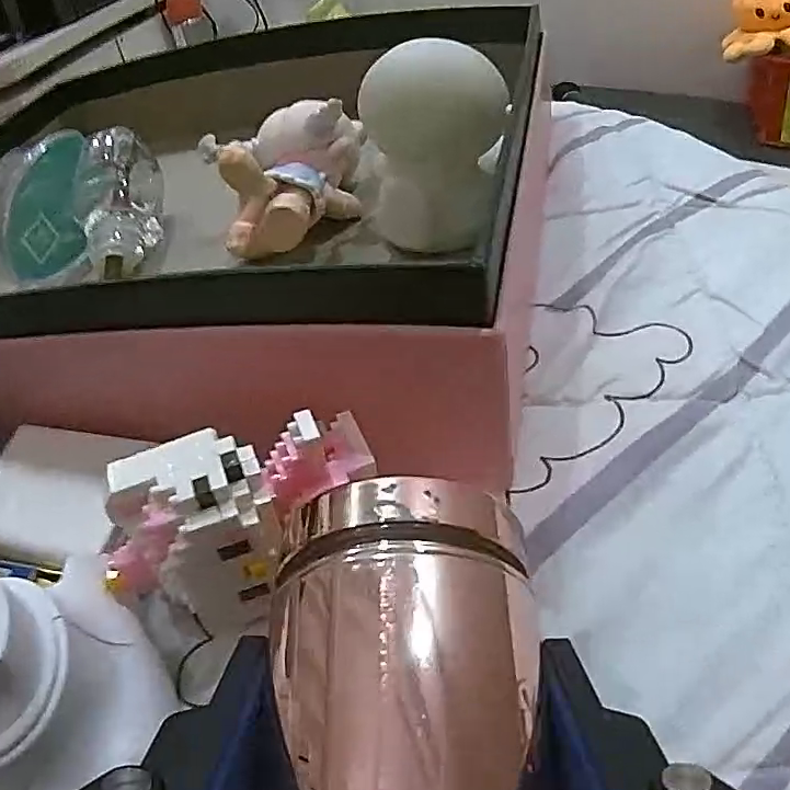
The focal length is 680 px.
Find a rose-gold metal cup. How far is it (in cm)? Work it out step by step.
Position in the image: (403, 605)
Opposite edges: (272, 656), (538, 666)
Span in the image = √((538 − 272)² + (666 − 656)²) = 266 px
Physical span ≈ 4.0 cm
Distance from the camera = focal length × physical span ÷ span in the image = 680 × 4.0 ÷ 266 = 10.2 cm
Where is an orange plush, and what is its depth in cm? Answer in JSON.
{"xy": [775, 16], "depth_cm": 71.9}
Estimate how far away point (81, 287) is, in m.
0.132
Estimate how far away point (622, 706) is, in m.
0.116
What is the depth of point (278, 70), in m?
0.289
